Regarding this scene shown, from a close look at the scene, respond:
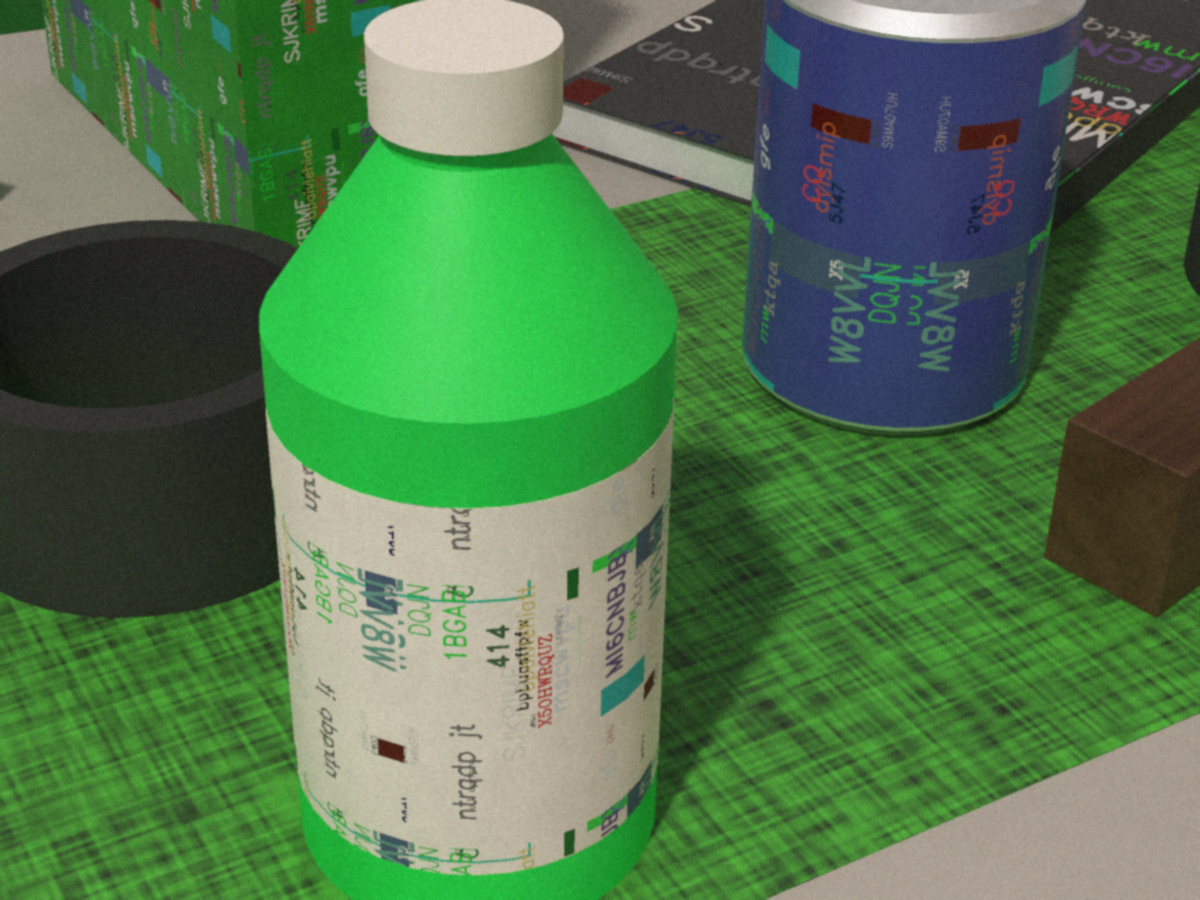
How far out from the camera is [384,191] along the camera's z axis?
309 mm

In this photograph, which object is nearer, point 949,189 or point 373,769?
point 373,769

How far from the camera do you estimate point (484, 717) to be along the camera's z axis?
1.106 ft

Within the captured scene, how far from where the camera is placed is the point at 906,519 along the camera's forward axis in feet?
1.56

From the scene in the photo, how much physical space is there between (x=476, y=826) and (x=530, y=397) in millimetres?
86

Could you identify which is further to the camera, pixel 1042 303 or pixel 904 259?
pixel 1042 303

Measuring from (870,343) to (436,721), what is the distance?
0.619 ft

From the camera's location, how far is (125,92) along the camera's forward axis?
2.022 feet

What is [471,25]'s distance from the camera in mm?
309

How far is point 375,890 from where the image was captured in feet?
1.20

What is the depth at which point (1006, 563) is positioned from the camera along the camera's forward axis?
0.46m

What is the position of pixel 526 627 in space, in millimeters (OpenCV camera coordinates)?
(-12, 29, 328)

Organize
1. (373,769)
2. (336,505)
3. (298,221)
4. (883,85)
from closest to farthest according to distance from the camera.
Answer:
(336,505) < (373,769) < (883,85) < (298,221)

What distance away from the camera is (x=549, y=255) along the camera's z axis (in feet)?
1.01

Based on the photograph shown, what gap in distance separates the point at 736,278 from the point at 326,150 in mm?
119

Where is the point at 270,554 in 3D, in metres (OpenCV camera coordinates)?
(-0.072, 0.023, 0.446)

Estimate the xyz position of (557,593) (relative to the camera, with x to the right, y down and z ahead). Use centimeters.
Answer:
(-0.7, 2.3, 32.7)

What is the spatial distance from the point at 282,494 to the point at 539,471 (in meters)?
0.05

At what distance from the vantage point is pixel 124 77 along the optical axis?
61.3 cm

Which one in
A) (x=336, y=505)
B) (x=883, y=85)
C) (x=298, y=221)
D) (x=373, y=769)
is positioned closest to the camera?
(x=336, y=505)

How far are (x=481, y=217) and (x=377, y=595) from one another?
0.212ft

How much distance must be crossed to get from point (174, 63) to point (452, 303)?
29.7 cm

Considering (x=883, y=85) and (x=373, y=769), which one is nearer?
(x=373, y=769)
